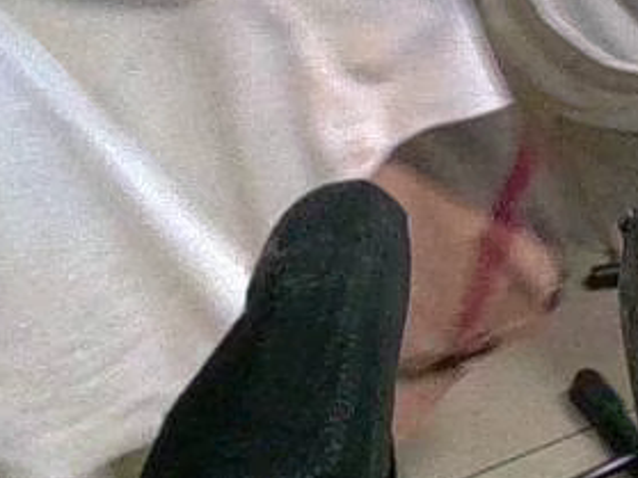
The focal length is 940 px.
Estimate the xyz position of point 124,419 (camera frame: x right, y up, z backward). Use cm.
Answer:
(-6.9, -6.4, -35.4)

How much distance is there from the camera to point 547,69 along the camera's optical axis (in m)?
0.481

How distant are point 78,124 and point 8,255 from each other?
0.172 feet

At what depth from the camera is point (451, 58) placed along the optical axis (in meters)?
0.343

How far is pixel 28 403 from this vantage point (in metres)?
0.343

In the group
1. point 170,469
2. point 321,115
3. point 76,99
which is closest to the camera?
point 170,469

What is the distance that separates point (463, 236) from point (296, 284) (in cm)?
28.8

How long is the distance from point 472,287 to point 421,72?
0.294 ft

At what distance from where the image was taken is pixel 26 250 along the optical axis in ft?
1.025

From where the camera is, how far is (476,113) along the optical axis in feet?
1.135

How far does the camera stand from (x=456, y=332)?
1.270ft

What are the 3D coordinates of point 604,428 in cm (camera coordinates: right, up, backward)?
(31.7, -21.0, -101.4)

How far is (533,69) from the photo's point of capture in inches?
19.27

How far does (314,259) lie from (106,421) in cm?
28.7

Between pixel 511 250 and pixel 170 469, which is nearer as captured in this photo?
pixel 170 469

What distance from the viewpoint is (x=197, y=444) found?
0.069 metres

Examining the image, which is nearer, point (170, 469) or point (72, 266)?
point (170, 469)

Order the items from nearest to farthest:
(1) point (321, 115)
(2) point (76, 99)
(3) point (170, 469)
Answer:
(3) point (170, 469) → (2) point (76, 99) → (1) point (321, 115)

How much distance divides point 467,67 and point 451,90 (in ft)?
0.035

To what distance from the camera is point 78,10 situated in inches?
14.44

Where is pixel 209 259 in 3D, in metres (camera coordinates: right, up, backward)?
(-0.036, -0.006, -0.324)

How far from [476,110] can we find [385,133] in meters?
0.037
